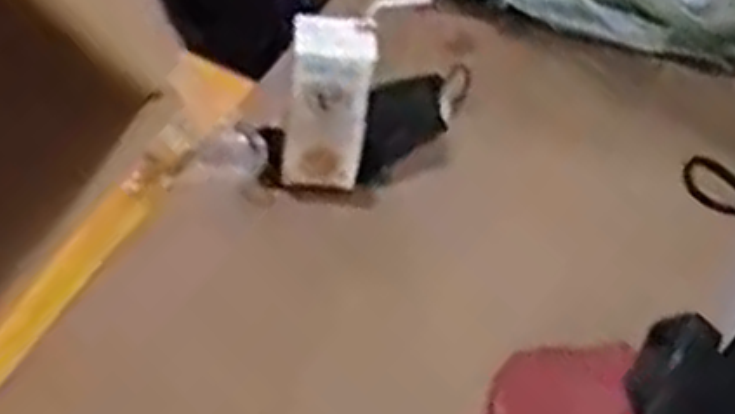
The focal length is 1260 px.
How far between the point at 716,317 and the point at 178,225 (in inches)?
15.26

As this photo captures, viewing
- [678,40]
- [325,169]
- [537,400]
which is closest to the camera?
[537,400]

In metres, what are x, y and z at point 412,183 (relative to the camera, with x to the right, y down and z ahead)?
(0.034, -0.018, 0.961)

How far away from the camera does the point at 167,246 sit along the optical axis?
0.82 metres

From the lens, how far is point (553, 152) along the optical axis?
982mm

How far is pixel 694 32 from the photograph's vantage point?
108.4cm

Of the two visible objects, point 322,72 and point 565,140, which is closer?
point 322,72

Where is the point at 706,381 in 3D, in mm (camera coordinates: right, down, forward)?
(220, 113, 819)

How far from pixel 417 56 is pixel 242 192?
21.0cm

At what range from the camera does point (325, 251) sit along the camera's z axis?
0.87 meters

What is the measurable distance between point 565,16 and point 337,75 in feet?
0.99

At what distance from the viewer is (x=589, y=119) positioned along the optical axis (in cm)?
100.9

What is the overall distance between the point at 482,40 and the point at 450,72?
0.06 meters

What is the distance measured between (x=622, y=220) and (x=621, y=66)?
0.18m

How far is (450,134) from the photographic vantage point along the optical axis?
0.97 m

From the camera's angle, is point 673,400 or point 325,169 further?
point 325,169

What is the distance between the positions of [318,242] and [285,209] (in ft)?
0.11

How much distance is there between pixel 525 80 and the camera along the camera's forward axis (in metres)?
1.02

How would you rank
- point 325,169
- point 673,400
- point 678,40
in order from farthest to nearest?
point 678,40
point 325,169
point 673,400

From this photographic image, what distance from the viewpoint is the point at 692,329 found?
2.711 ft

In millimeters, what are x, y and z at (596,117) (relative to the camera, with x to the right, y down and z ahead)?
(184, -72, 1013)

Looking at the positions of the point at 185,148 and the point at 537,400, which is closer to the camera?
the point at 537,400

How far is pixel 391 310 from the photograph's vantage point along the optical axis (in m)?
0.86
